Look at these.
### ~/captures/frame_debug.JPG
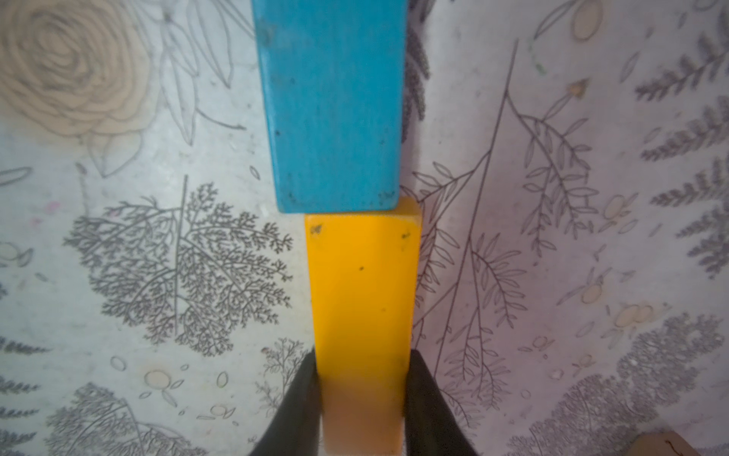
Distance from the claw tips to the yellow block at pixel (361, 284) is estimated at 4 centimetres.
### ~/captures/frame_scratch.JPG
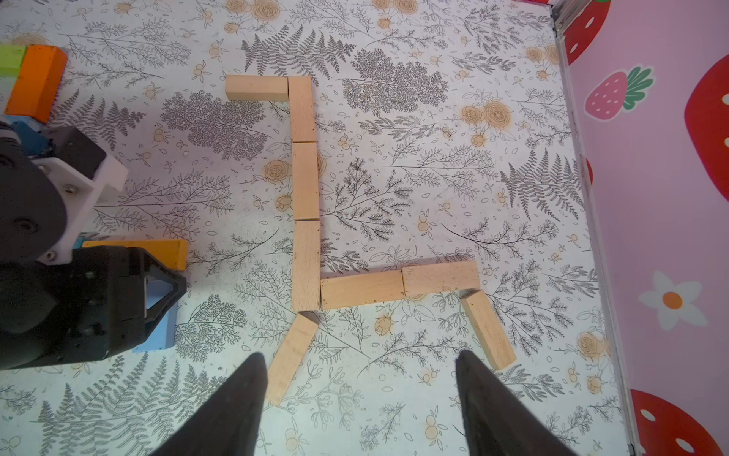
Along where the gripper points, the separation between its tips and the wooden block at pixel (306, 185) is 22 centimetres.
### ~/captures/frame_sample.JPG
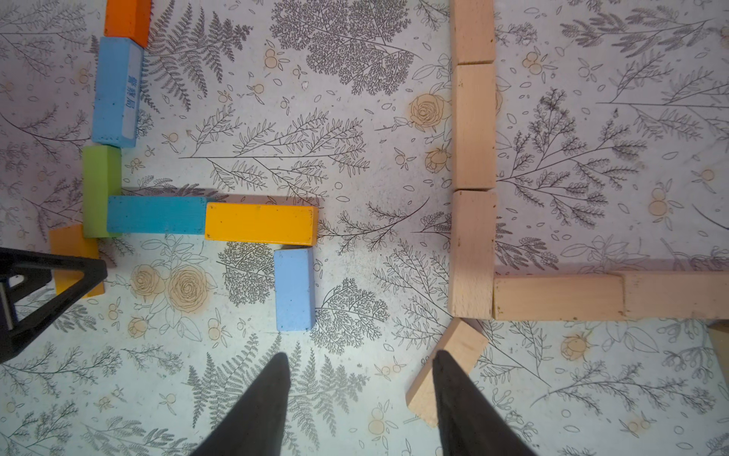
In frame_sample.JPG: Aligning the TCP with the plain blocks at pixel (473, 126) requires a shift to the right.
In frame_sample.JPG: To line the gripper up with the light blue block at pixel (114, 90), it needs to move 22 centimetres to the left.
